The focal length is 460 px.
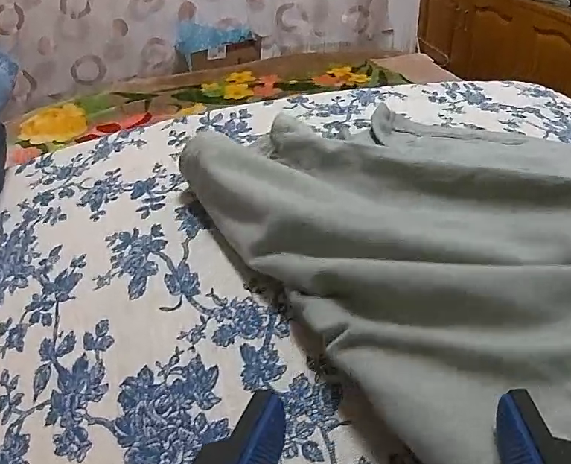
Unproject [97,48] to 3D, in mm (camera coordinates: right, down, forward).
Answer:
(-853, -795, 1771)

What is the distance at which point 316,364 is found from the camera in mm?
176

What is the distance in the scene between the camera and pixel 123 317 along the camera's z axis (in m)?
0.21

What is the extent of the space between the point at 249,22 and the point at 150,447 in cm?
202.8

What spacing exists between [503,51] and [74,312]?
1808 millimetres

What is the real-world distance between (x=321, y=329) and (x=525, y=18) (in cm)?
169.4

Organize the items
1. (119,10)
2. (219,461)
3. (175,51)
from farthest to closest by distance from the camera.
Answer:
1. (175,51)
2. (119,10)
3. (219,461)

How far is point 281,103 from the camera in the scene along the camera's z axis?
38.7 centimetres

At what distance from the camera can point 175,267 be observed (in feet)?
0.76

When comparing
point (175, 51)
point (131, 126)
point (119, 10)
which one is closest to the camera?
point (131, 126)

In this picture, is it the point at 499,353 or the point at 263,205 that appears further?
the point at 263,205

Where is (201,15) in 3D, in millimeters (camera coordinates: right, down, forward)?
(-410, -942, 1834)

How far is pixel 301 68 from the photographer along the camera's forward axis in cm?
131.1

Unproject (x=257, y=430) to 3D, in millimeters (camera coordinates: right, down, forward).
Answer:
(-8, 43, 96)

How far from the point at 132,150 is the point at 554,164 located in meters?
0.31

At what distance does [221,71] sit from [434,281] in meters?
1.29

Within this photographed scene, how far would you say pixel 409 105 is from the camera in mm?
373

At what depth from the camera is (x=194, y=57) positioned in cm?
172.1

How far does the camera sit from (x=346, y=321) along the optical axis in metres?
0.17

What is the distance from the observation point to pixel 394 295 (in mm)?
157

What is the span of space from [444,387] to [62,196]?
285mm

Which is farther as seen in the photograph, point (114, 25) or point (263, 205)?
point (114, 25)
